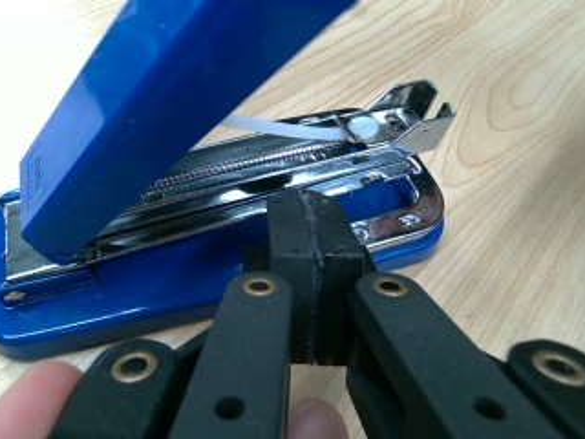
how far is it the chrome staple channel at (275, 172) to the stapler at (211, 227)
Approximately 2 centimeters
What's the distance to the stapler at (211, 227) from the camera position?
Approximately 10 centimeters
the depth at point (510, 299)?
Approximately 13 centimeters
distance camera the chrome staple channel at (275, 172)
Approximately 11 centimeters
